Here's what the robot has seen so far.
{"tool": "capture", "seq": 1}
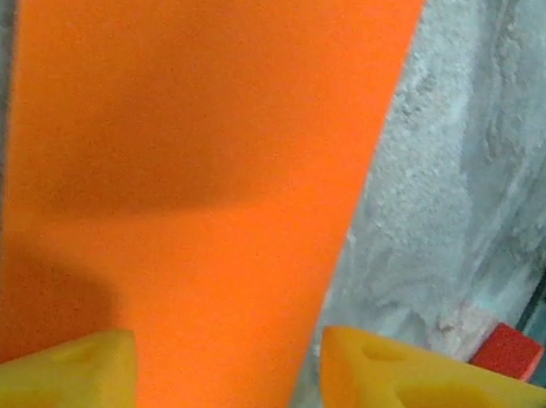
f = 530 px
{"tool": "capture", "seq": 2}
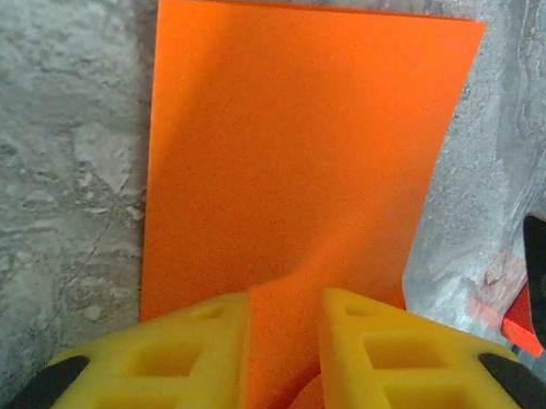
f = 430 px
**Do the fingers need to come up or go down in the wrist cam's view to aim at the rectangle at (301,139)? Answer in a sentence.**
Aiming the end effector at the rectangle at (301,139) requires, in the camera image, a move up.

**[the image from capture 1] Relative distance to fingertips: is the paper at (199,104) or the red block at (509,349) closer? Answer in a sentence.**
The fingertips lie closer to one of the paper at (199,104) and the red block at (509,349): the paper.

